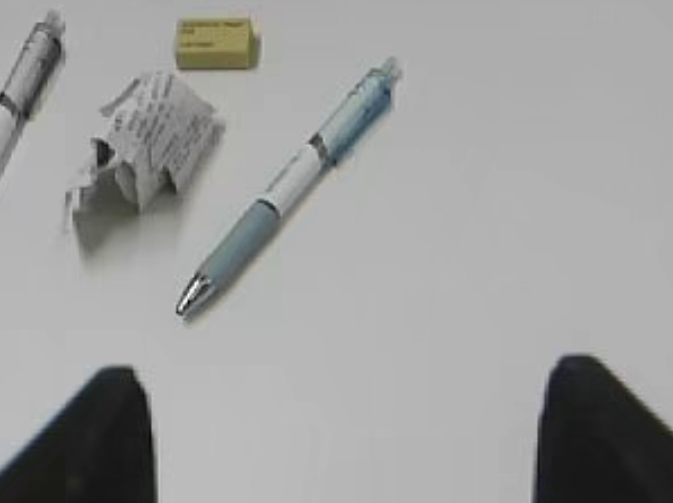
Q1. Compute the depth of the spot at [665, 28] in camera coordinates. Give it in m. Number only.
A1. 0.467

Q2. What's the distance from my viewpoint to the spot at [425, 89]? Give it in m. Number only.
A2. 0.456

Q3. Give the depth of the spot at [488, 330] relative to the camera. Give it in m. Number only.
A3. 0.387

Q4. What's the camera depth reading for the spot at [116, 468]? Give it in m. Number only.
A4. 0.103

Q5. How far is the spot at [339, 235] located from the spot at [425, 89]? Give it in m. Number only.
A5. 0.082

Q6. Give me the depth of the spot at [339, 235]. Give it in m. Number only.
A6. 0.415

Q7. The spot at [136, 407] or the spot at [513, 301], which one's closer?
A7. spot at [136, 407]

